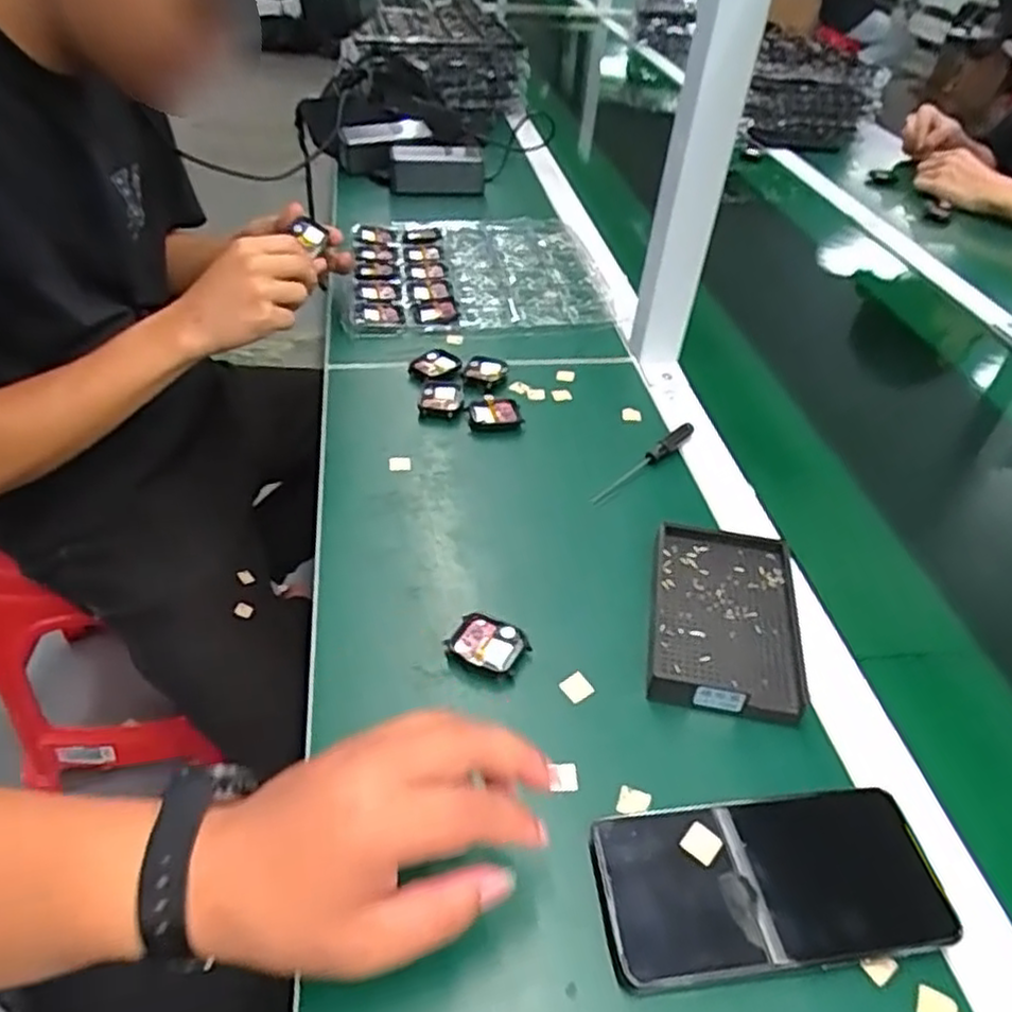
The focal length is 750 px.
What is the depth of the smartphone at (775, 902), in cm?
37.0
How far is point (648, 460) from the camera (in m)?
0.609
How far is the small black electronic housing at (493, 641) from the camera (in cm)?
46.8
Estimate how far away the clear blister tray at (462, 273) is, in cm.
86.3
